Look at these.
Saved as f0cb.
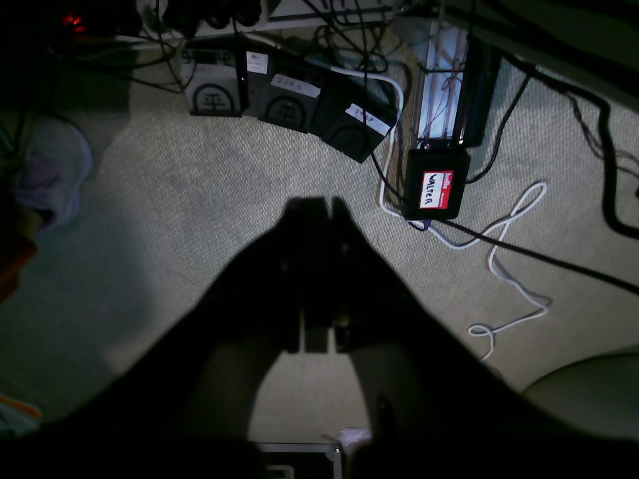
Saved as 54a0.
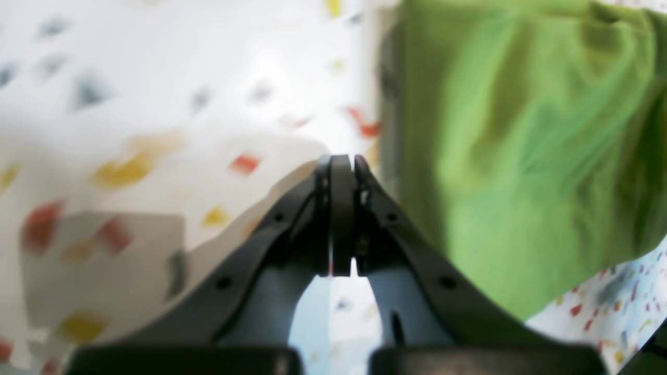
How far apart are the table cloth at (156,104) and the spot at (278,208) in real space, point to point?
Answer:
51 mm
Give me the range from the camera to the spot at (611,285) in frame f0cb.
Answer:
628 mm
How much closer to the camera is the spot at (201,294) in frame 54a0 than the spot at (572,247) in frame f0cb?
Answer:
527 mm
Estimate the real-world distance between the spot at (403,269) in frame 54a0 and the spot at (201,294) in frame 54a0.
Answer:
48 mm
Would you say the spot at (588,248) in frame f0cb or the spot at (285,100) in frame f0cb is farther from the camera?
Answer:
the spot at (588,248) in frame f0cb
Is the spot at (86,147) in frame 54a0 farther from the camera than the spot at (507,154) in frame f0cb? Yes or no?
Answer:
no
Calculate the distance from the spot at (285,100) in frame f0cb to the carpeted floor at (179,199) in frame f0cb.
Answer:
227 mm
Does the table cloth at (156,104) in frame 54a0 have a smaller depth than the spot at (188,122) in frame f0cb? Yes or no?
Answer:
yes
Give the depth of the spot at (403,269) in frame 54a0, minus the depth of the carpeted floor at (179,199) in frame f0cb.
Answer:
-474 mm
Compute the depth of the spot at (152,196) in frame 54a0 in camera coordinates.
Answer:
91 mm
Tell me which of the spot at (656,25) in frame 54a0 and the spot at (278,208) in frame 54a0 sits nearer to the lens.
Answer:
the spot at (278,208) in frame 54a0
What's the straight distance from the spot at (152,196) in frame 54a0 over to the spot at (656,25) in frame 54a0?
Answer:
314 mm
